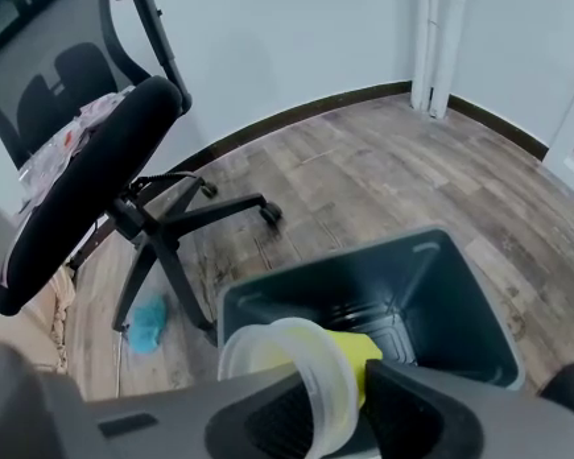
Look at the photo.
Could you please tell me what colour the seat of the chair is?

The seat of the chair is black.

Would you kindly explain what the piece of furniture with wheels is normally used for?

It is normally used for sitting on, for example while working at a desk.

Which sits further from the lens, the spot at [426, 160] or the dark trash bin @ [441, 301]? Use a full sentence.

Between the dark trash bin @ [441, 301] and the spot at [426, 160], the one lying at greater depth is the spot at [426, 160].

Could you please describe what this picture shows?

A gripper holds a yellow and whitish cup-like object over an open dark container on a wood-look floor, with a wheeled office chair nearby and pale walls behind.

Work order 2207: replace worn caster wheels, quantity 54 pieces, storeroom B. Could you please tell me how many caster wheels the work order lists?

54 pieces

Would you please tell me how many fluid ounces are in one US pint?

16 US fluid ounces

Distance from the spot at [164, 334] to the dark trash bin @ [441, 301]? Use a full sentence.

A string stretched from the dark trash bin @ [441, 301] to the spot at [164, 334] would measure 72.6 cm.

The spot at [507, 207] and the spot at [506, 333]: which one is nearer to the camera? Use a full sentence.

Between the spot at [507, 207] and the spot at [506, 333], the lens is nearest to the spot at [506, 333].

